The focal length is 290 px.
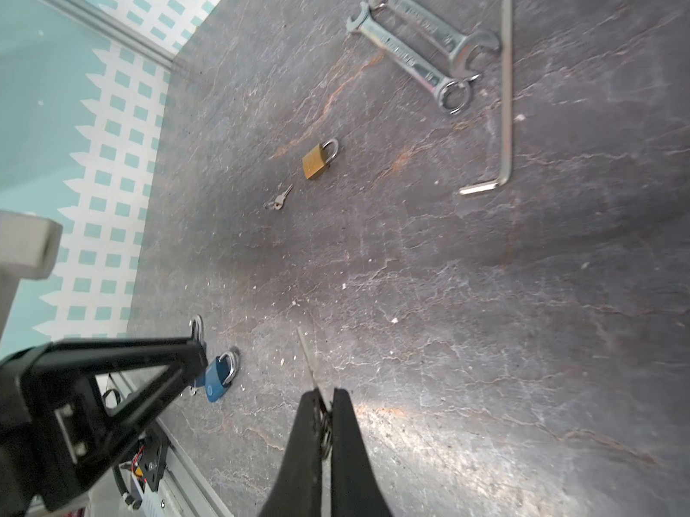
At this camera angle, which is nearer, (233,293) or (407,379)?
(407,379)

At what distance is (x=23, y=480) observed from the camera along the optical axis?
0.120 meters

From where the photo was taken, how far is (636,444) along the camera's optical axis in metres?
0.133

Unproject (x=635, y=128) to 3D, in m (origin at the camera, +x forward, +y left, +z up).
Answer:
(0.143, -0.136, 0.058)

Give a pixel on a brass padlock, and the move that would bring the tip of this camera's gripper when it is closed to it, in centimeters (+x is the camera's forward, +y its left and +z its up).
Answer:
(318,160), offset (17.2, 1.8, 13.3)

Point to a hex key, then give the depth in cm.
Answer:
(506, 98), 17.9 cm

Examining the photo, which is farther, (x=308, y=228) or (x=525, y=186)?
(x=308, y=228)

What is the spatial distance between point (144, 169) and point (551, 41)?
0.853 m

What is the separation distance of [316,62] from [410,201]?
20.1 centimetres

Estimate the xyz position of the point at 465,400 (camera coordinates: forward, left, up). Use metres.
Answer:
(0.176, -0.069, -0.077)

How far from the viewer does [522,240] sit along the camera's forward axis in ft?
0.549

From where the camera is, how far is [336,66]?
28.4cm

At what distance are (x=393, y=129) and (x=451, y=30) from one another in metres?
0.071

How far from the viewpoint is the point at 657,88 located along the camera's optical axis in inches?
5.52

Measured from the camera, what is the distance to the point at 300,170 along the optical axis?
0.983 ft

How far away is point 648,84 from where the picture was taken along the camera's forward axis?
142 millimetres

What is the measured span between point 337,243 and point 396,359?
10.2 cm

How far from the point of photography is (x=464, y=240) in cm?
18.7
